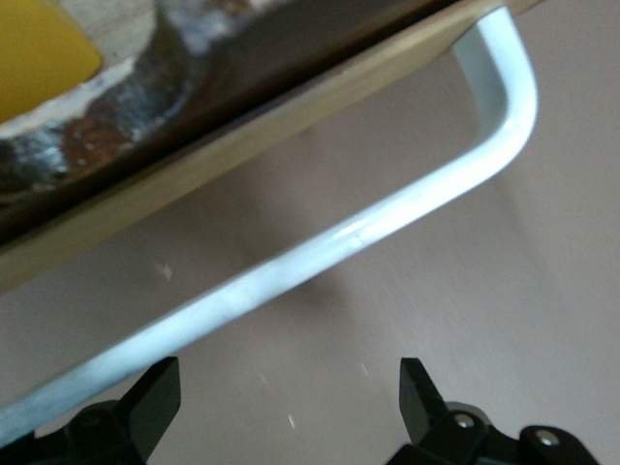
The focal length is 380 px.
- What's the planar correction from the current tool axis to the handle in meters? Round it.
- Right by 0.06 meters and up by 0.12 meters
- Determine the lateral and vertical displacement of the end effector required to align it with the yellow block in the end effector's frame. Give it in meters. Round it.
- Left by 0.10 meters and up by 0.14 meters
